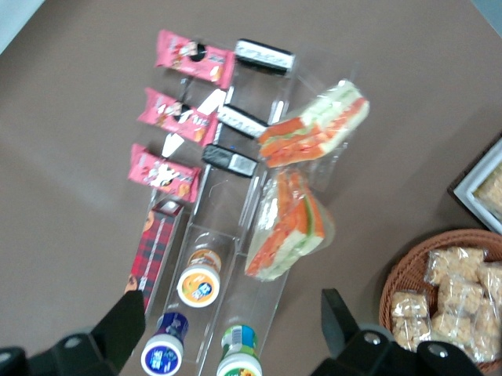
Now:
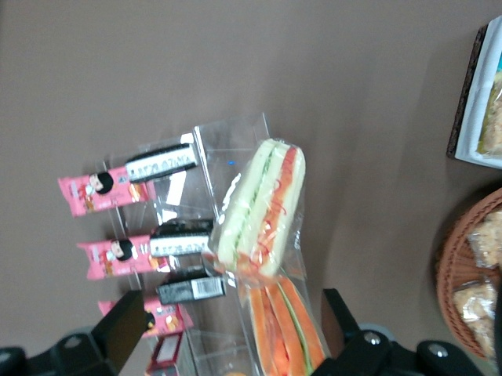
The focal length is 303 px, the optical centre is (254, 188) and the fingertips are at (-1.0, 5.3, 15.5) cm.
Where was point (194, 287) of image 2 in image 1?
[233, 159]
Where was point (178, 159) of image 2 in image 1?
[278, 59]
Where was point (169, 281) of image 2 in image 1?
[217, 145]
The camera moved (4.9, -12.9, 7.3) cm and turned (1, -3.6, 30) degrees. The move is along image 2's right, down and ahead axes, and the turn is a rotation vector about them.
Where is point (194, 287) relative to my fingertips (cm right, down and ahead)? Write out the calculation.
Match in image 1: (233, 159)
Lens distortion: small
With the camera's turn undone = (233, 159) rotated by (-1, 3.6, -30) degrees = (241, 174)
Parallax in y = 174 - 287 = -113 px
Pixels from centre = 174 - 188 = -14 px
Depth = (focal length × move down - pixels from centre × move ahead) / parallax = (303 × (-12.9) - (-14) × 7.3) / (-113) = (-3908.7 - (-102.2)) / (-113) = -3806.5 / (-113) = 33.7 cm
Right of the camera = (x - centre x) × depth / focal length = (194 - 254) × 33.7 / 303 = -6.7 cm
Down from the camera = (y - centre y) × depth / focal length = (287 - 188) × 33.7 / 303 = 11.0 cm
Offset = (right, down, depth) - fingertips = (-6.7, 11.0, 33.7) - (-1.0, 5.3, 15.5) = (-5.7, 5.7, 18.2) cm
If I closed now, would that point be between the fingertips? no
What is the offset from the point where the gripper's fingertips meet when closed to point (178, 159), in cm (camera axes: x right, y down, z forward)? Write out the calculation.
Match in image 1: (278, 59)
Lens distortion: small
With the camera's turn undone = (278, 59) rotated by (-1, 3.6, -30) degrees = (230, 65)
Parallax in y = 65 - 159 = -94 px
Pixels from centre = 65 - 188 = -123 px
Depth = (focal length × move down - pixels from centre × move ahead) / parallax = (303 × (-12.9) - (-123) × 7.3) / (-94) = (-3908.7 - (-897.9)) / (-94) = -3010.8 / (-94) = 32.0 cm
Right of the camera = (x - centre x) × depth / focal length = (178 - 254) × 32.0 / 303 = -8.0 cm
Down from the camera = (y - centre y) × depth / focal length = (159 - 188) × 32.0 / 303 = -3.1 cm
Offset = (right, down, depth) - fingertips = (-8.0, -3.1, 32.0) - (-1.0, 5.3, 15.5) = (-7.0, -8.4, 16.5) cm
If I closed now, would that point be between the fingertips? no
